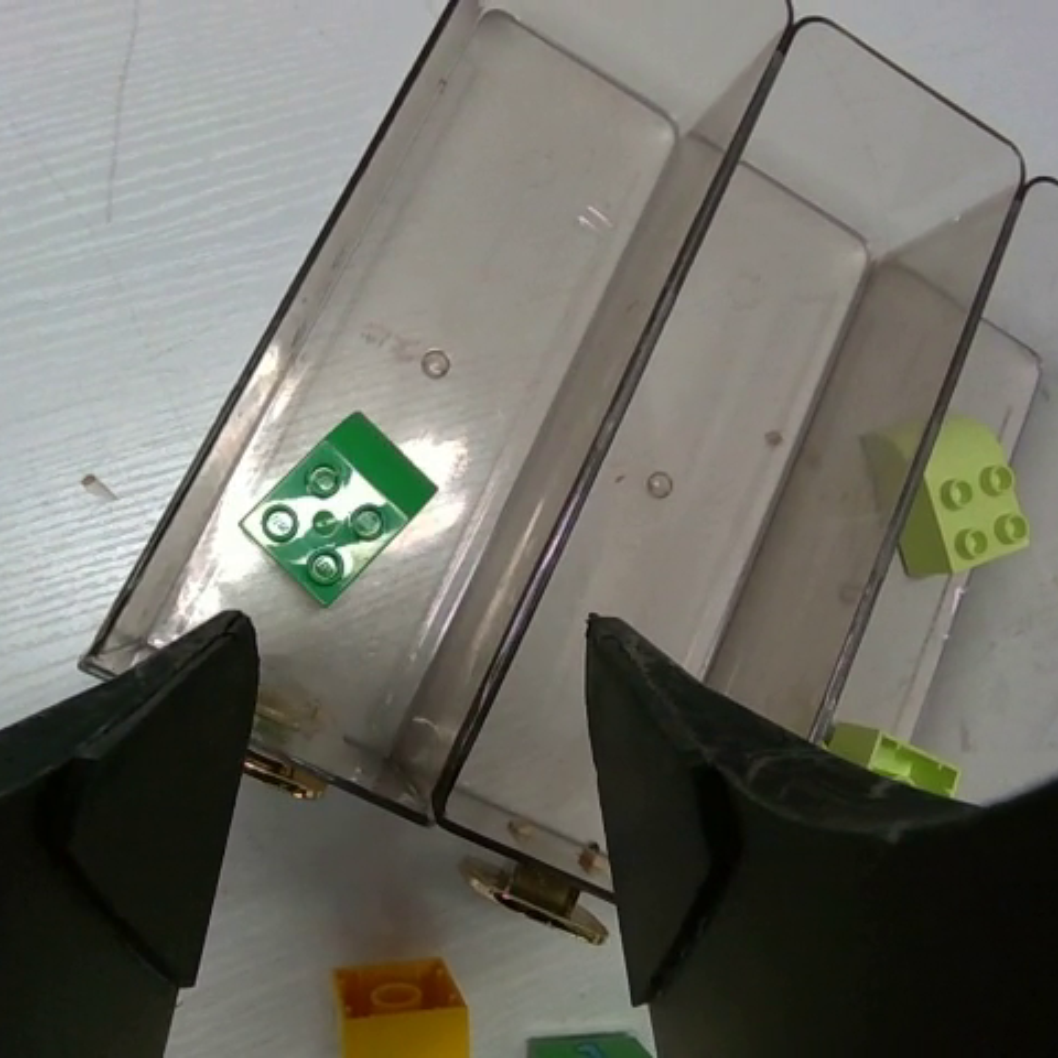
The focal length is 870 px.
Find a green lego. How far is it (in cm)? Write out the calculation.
Pixel: (336, 512)
Opposite edges: (283, 566), (400, 449)
Span in pixels = sqrt((400 - 283)**2 + (566 - 449)**2) = 165 px
Physical span ~ 4.4 cm
Distance from the camera = focal length * physical span / span in pixels = 870 * 4.4 / 165 = 23.2 cm
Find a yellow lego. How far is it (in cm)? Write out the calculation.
Pixel: (400, 1008)
Opposite edges: (338, 1008), (466, 1008)
Span in pixels = 466 - 338 = 128 px
Physical span ~ 3.2 cm
Distance from the camera = focal length * physical span / span in pixels = 870 * 3.2 / 128 = 21.8 cm
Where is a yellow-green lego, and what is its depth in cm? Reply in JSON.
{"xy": [966, 523], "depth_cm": 26.8}
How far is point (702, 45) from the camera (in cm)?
25.0
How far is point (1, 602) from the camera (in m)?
0.23
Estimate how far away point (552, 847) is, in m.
0.22
